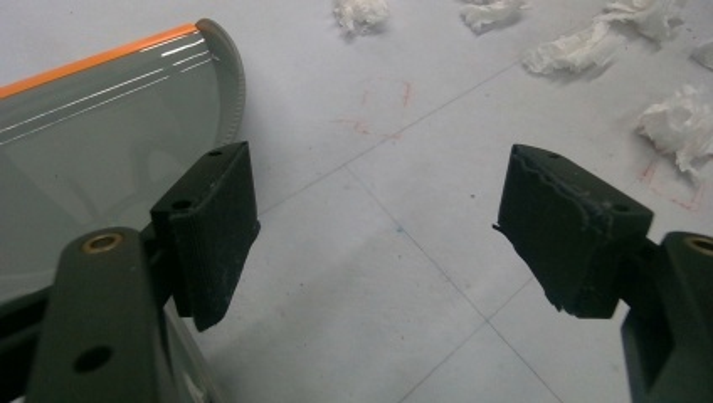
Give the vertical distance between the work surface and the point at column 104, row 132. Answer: 0 centimeters.
